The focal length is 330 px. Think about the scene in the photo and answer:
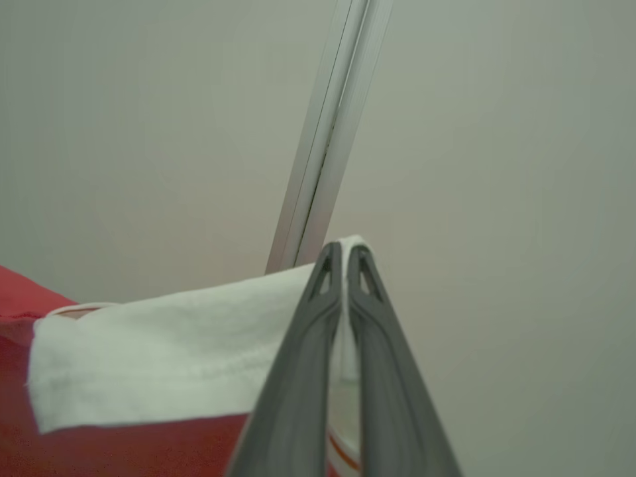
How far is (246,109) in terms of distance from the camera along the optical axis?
470mm

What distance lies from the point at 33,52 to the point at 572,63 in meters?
0.79

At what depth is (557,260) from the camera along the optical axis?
15.49 inches

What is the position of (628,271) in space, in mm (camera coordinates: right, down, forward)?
(401, 44, 375)

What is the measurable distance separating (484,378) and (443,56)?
43.8 centimetres

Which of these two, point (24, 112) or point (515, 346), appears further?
point (24, 112)

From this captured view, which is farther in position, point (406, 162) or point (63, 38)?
point (63, 38)

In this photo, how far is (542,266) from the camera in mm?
398

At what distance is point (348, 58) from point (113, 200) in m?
0.41

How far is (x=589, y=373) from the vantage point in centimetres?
39.3

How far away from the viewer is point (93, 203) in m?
0.52

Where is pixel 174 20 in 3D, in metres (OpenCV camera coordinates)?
(-0.210, -0.320, 0.483)

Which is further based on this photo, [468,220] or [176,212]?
[176,212]

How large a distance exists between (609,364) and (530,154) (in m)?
0.30

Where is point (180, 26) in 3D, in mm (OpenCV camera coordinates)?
(-200, -309, 481)

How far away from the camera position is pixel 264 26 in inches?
18.11

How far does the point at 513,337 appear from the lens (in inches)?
16.21

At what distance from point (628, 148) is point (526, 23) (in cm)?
20.6

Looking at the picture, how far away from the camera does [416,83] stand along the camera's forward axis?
41.8cm

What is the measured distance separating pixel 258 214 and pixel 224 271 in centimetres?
9.8

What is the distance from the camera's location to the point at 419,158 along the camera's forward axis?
1.390 feet
